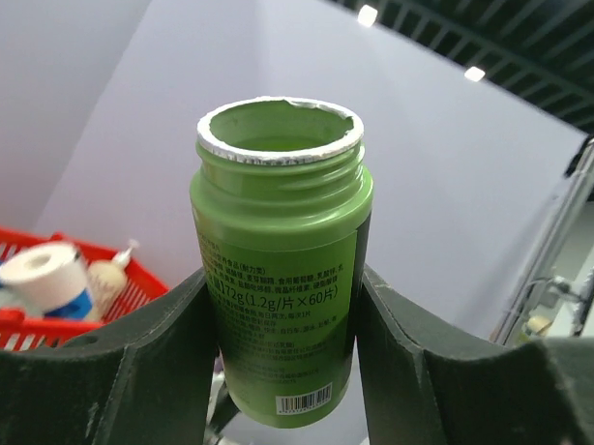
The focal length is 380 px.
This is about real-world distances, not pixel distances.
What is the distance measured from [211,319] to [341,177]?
0.072 m

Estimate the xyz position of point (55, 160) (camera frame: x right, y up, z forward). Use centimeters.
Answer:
(-52.4, 13.5, 82.5)

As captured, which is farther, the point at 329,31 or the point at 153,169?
the point at 153,169

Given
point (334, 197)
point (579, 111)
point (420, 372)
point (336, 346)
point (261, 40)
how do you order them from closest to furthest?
point (420, 372), point (334, 197), point (336, 346), point (261, 40), point (579, 111)

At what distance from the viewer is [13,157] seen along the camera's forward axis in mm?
726

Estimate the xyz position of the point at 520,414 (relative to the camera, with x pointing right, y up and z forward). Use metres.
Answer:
(0.024, -0.020, 0.039)

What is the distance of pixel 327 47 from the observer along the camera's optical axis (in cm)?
74.4

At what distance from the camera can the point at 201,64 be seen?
79.5cm

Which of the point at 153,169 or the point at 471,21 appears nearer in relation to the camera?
the point at 153,169

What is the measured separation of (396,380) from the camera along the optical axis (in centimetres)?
7.7

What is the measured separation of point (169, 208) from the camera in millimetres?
844

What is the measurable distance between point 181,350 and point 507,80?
4.265 meters

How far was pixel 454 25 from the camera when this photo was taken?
3.413 m

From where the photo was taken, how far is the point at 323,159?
0.262 ft

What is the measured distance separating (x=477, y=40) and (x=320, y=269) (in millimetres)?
4019

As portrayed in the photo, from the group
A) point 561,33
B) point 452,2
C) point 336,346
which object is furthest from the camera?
point 452,2

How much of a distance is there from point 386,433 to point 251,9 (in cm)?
83.8

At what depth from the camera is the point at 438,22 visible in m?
3.438

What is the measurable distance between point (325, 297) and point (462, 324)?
2.360 ft

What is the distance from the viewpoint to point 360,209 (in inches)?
3.58

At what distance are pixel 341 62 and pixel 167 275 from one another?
1.902 ft

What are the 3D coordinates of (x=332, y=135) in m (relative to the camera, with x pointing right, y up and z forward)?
(0.010, 0.024, 0.104)
